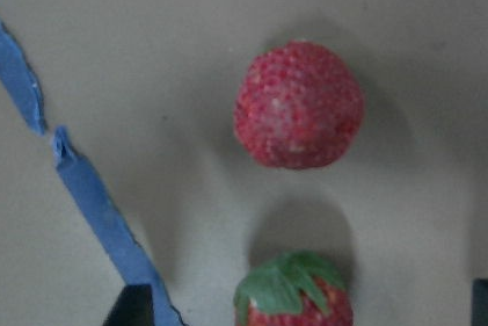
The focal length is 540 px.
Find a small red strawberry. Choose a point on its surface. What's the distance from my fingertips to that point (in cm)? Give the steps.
Where the fingertips would meet: at (309, 295), depth ≈ 16.0 cm
Small red strawberry: at (293, 309), depth ≈ 13.2 cm
Ahead = object depth − fingertip depth = 13.2 − 16.0 = -2.8 cm
Right of the fingertips ≈ -0.6 cm
Down from the fingertips ≈ -0.7 cm
Distance = √(ahead² + right² + down²) = √((-2.8)² + (-0.6)² + (-0.7)²) = 2.9 cm
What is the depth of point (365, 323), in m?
0.16
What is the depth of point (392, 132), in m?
0.15
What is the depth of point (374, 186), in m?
0.15
